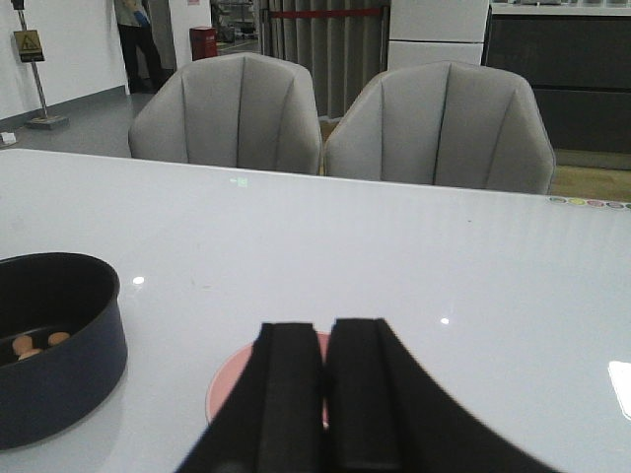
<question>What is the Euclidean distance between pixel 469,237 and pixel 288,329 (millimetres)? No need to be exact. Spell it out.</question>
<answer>Six hundred thirty-one millimetres</answer>
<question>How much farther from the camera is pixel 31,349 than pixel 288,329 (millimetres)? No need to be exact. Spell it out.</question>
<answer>Three hundred sixty-two millimetres</answer>
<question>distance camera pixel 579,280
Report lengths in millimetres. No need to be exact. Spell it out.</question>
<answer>Five hundred ninety-eight millimetres</answer>
